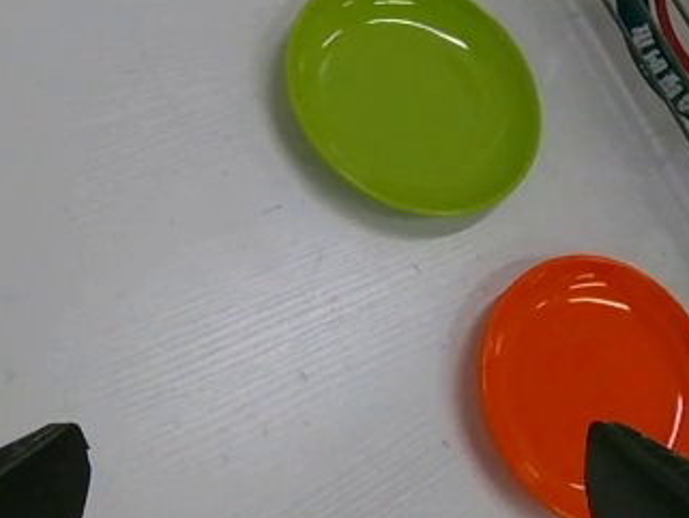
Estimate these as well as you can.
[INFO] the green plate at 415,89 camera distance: 48.3 centimeters
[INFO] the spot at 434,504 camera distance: 40.2 centimeters
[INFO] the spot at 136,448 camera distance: 36.8 centimeters
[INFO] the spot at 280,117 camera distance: 45.5 centimeters
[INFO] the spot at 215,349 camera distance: 39.7 centimeters
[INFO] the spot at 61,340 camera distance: 37.7 centimeters
